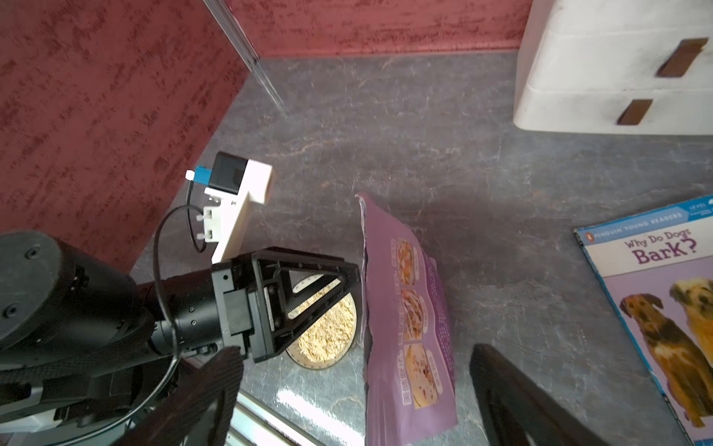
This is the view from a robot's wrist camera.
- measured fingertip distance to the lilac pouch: 114 mm
